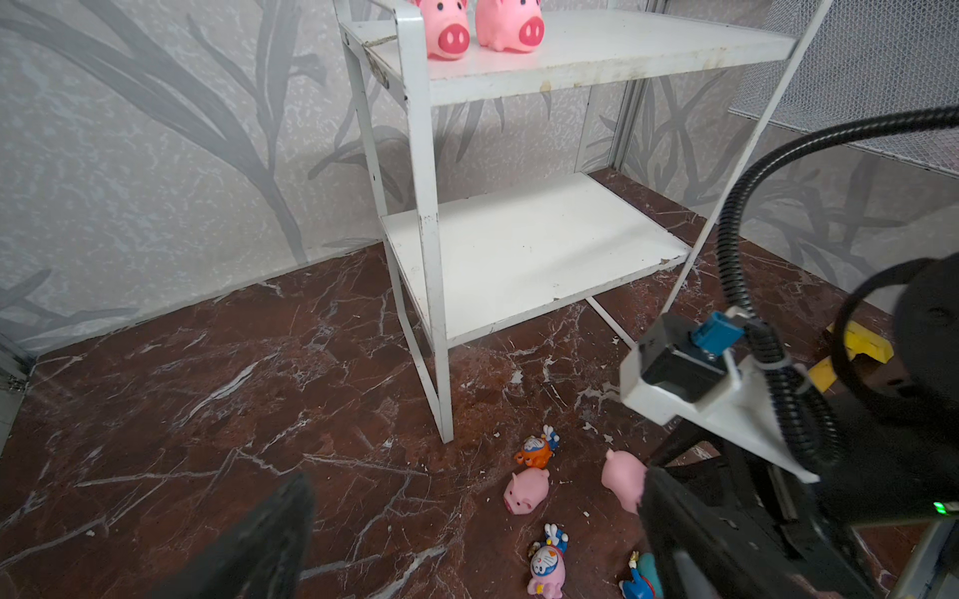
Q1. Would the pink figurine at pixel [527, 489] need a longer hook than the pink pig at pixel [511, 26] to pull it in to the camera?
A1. Yes

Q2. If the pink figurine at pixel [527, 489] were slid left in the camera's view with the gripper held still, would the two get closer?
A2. Yes

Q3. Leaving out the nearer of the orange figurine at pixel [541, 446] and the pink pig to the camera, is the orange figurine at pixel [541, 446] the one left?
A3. Yes

